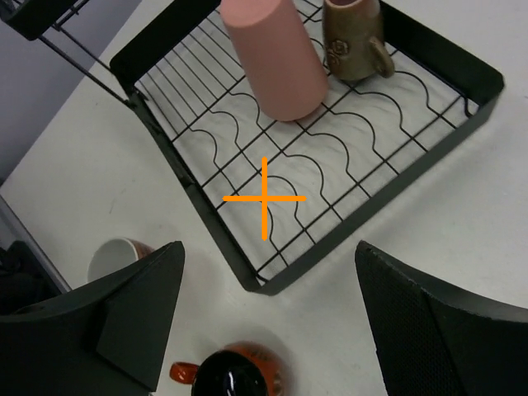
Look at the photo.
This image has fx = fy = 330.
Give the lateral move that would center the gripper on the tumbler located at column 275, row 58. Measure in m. Right: 0.006 metres
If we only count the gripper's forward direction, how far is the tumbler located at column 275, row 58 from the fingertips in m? 0.203 metres
